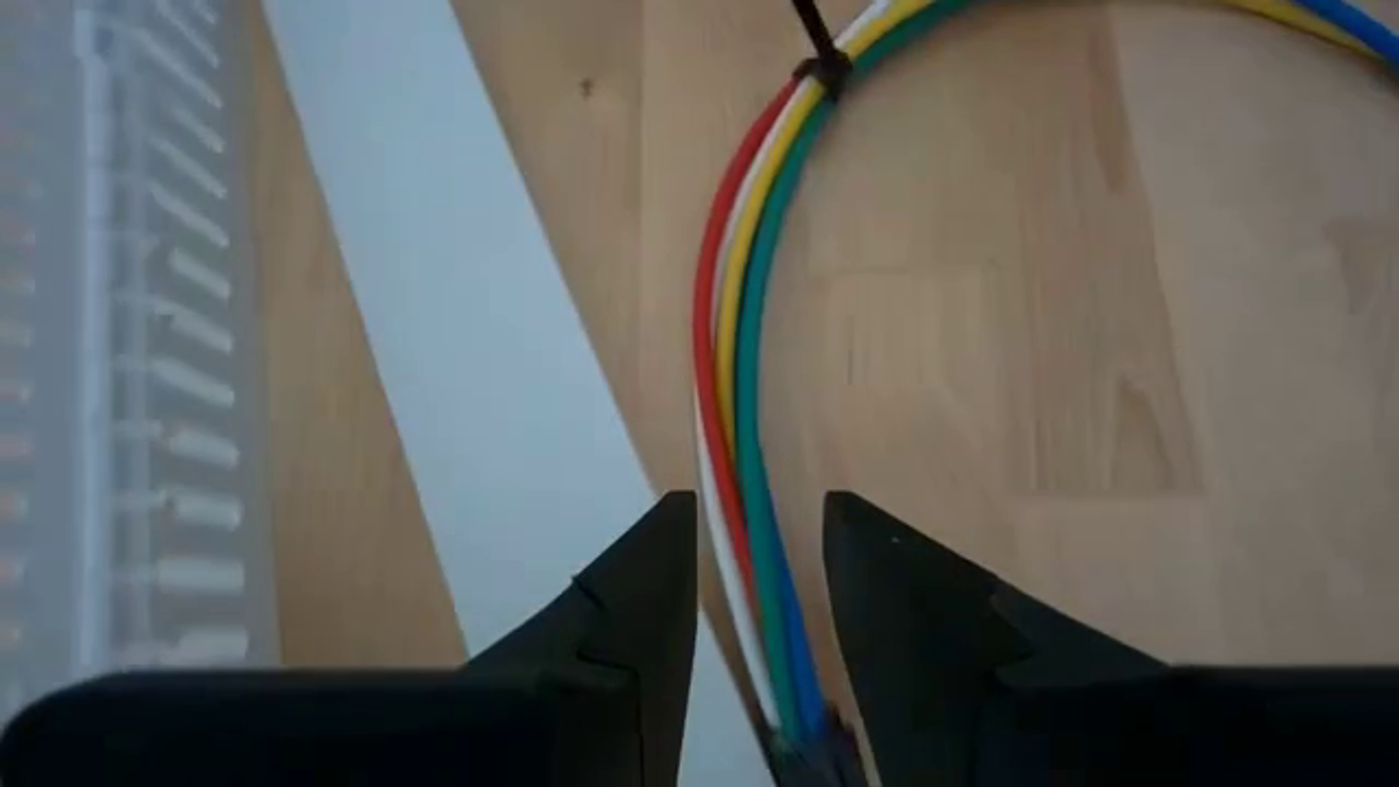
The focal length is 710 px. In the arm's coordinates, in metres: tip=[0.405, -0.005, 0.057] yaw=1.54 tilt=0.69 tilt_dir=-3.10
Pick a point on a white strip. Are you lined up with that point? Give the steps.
White strip: at (521, 457)
Spot straight below the gripper: (764, 560)
Error right in the picture ≈ -0.058 m
Error up in the picture ≈ 0.025 m
Picture right, in the arm's axes = (cos(yaw), sin(yaw)) = (cos(1.54), sin(1.54)) = (0.031, 1.000)
Picture up, in the arm's axes = (-sin(yaw), cos(yaw)) = (-1.000, 0.031)
Move = error right × picture right + error up × picture up = -0.058 × (0.031, 1.000) + 0.025 × (-1.000, 0.031) = (-0.027, -0.057) m
Target = tip + move = (0.405, -0.005) + (-0.027, -0.057) = (0.378, -0.062) m
Distance to move = √((-0.027)² + (-0.057)²) = 0.063 m
Lined up (within 0.02 m)? 0.063 ≥ 0.02, so no
